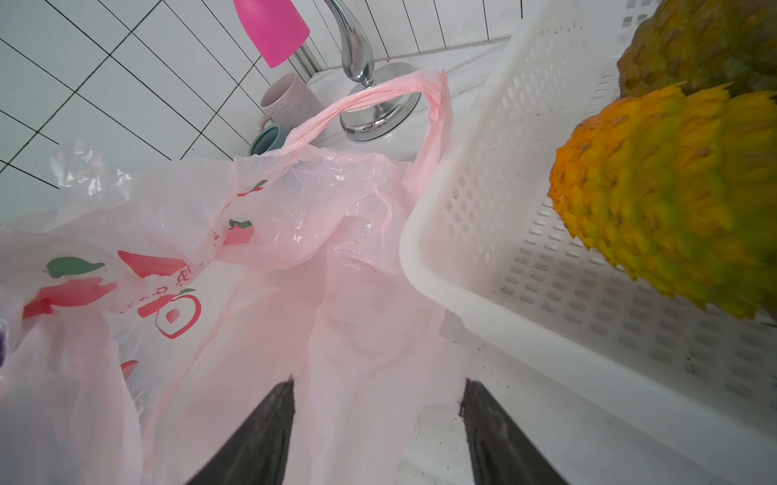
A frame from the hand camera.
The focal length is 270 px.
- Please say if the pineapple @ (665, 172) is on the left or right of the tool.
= right
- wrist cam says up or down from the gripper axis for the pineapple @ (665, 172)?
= up
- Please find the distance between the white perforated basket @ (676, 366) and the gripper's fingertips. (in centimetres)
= 19.5
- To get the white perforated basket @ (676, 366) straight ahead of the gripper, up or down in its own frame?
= down
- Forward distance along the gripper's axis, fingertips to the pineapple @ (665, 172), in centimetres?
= 6.5
